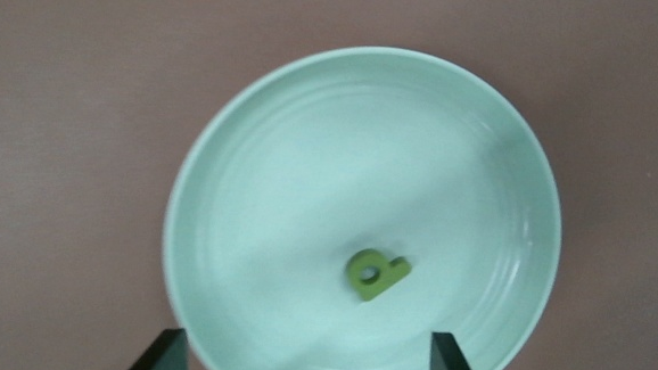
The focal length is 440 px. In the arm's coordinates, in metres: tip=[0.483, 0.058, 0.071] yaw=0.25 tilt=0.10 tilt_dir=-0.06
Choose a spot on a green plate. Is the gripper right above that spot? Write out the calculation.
Green plate: pixel (260, 137)
Going straight down, the gripper lands at: (306, 275)
Error right in the image ≈ -0.021 m
Error up in the image ≈ 0.075 m
Image right, in the arm's axes = (cos(yaw), sin(yaw)) = (cos(0.25), sin(0.25)) = (0.969, 0.247)
Image up, in the arm's axes = (-sin(yaw), cos(yaw)) = (-0.247, 0.969)
Move = error right * image right + error up * image up = -0.021 * (0.969, 0.247) + 0.075 * (-0.247, 0.969) = (-0.039, 0.067) m
Goal = tip + move = (0.483, 0.058) + (-0.039, 0.067) = (0.444, 0.125) m
Distance to move = sqrt((-0.039)^2 + 0.067^2) = 0.078 m
Lined up (within 0.02 m)? 0.078 >= 0.02, so no
